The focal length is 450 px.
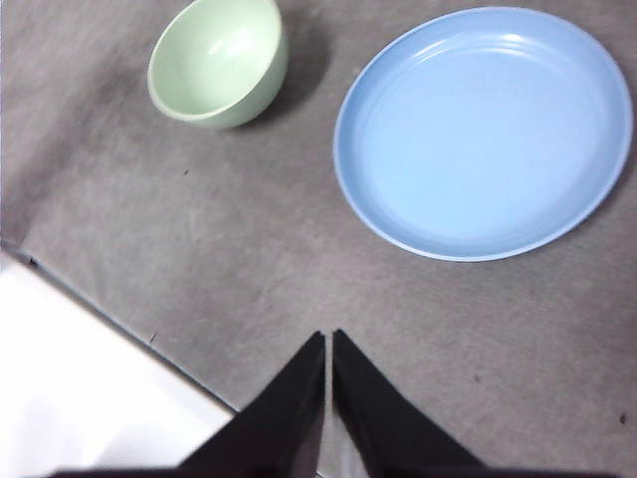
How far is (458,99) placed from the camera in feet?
1.17

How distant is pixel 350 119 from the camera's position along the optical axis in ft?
1.19

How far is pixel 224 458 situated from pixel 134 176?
0.44 metres

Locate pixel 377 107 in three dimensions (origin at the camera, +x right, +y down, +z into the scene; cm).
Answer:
(4.3, -10.9, 37.5)

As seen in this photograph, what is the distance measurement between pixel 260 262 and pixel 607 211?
25.6 cm

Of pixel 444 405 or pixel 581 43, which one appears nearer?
pixel 444 405

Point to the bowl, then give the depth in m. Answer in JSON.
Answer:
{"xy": [220, 60], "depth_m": 0.451}

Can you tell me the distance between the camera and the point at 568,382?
0.904 feet

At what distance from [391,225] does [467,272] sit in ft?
0.21

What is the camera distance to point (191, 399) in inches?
14.17

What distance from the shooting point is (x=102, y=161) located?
0.48 m

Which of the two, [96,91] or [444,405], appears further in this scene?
[96,91]

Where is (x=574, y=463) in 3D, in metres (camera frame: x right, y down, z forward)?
(0.145, 0.132, 0.263)

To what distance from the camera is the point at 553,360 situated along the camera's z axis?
0.28 meters

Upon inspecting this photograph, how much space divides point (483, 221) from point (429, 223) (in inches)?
1.47

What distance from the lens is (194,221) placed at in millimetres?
413

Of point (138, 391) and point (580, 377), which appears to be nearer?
point (580, 377)

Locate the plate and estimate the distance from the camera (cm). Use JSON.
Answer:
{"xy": [485, 130], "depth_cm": 34.1}

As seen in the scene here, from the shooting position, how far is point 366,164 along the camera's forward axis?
14.12 inches
